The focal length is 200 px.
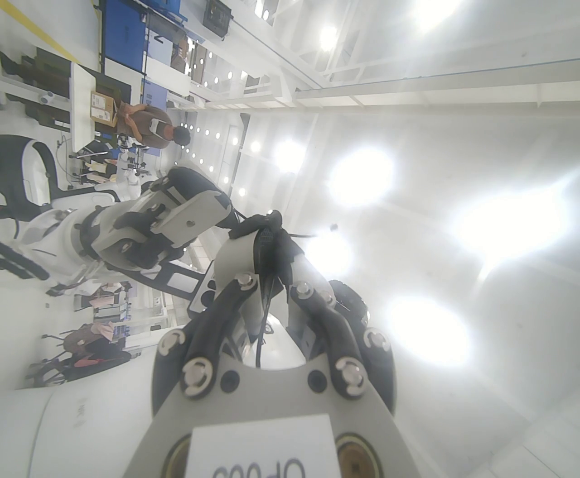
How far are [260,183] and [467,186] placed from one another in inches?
158.01

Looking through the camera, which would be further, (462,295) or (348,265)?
(348,265)

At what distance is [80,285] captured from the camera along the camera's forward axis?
20.4 centimetres

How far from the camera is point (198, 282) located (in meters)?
0.232

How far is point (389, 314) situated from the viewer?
9.858 feet

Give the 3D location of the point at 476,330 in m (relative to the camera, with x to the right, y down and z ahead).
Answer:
(2.232, 1.048, 2.277)

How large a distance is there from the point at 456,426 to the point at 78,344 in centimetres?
501.0

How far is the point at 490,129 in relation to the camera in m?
2.155

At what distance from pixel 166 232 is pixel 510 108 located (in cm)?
333.1

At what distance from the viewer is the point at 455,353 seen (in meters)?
2.430

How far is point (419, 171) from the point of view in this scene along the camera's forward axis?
269.6 cm

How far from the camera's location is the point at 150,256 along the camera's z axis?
141 mm

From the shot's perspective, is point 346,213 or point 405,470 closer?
point 405,470

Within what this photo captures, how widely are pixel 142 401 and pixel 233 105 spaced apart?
684.4 centimetres

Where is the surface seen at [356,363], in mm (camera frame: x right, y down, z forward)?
(24, 40, 63)

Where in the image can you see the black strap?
(272,244)

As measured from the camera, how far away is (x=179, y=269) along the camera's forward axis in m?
0.244

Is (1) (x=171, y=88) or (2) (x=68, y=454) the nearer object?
(2) (x=68, y=454)
